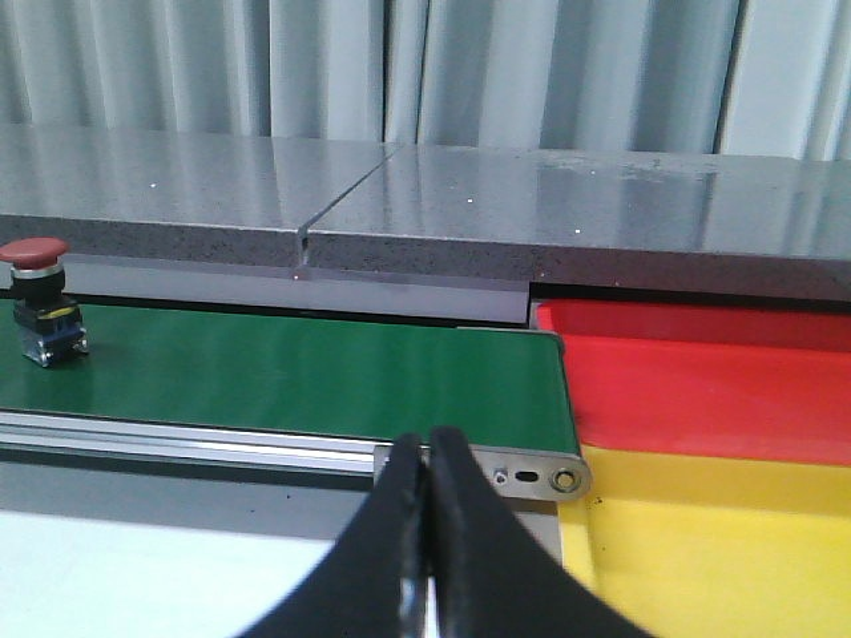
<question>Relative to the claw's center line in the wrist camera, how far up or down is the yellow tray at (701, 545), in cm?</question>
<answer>down: 18.8 centimetres</answer>
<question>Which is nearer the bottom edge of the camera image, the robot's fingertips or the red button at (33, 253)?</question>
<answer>the robot's fingertips</answer>
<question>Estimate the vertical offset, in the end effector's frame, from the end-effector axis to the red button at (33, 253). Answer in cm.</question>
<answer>down: 4.1 centimetres</answer>
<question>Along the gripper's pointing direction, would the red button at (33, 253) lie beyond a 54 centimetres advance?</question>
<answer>no</answer>
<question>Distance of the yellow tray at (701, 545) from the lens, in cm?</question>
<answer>37.2 centimetres</answer>
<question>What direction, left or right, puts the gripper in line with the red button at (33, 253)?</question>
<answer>left</answer>
